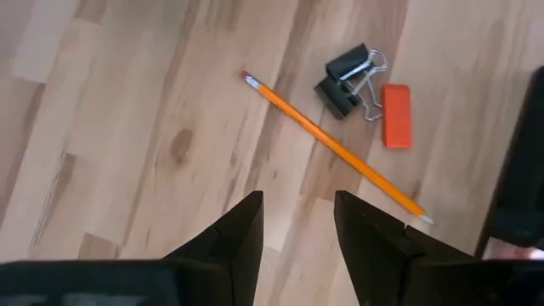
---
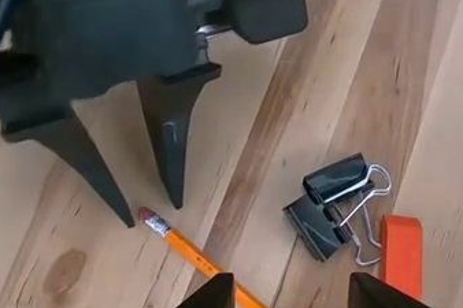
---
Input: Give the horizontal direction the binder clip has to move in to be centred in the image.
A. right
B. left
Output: B
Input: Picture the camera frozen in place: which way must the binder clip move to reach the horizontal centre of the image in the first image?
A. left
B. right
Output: A
